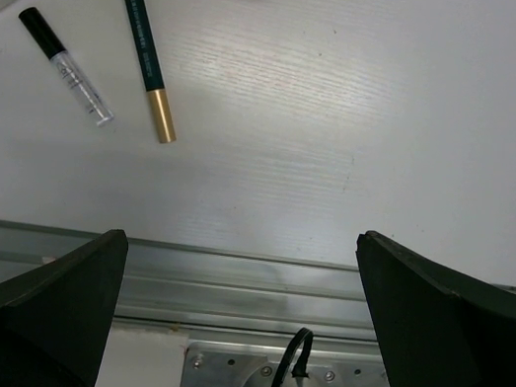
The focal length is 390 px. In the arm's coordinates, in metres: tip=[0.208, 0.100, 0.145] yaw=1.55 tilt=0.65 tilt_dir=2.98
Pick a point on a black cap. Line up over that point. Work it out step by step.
Black cap: pixel (42, 32)
Spot straight below the gripper: (220, 163)
Error right in the image ~ -0.120 m
Error up in the image ~ 0.096 m
Image right, in the arm's axes = (cos(yaw), sin(yaw)) = (cos(1.55), sin(1.55)) = (0.021, 1.000)
Image up, in the arm's axes = (-sin(yaw), cos(yaw)) = (-1.000, 0.021)
Move = error right * image right + error up * image up = -0.120 * (0.021, 1.000) + 0.096 * (-1.000, 0.021) = (-0.099, -0.118) m
New position = tip + move = (0.208, 0.100) + (-0.099, -0.118) = (0.109, -0.018) m
Length of the move = sqrt((-0.099)**2 + (-0.118)**2) = 0.154 m
Lined up to begin with (within 0.02 m)? 0.154 >= 0.02, so no
